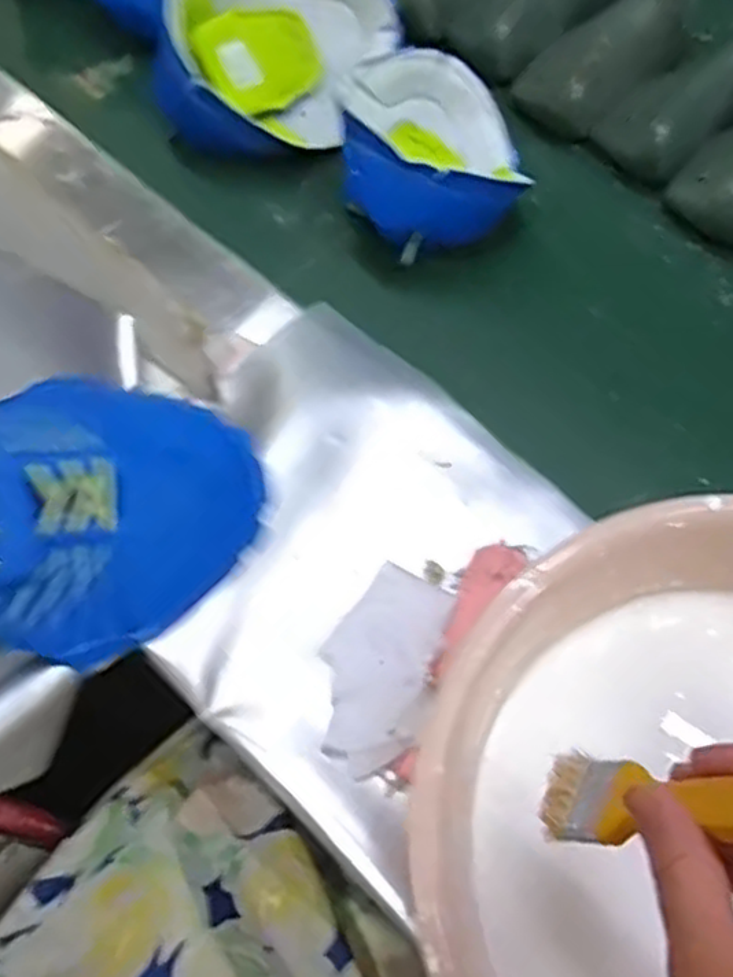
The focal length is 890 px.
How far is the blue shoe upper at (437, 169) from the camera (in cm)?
68.3
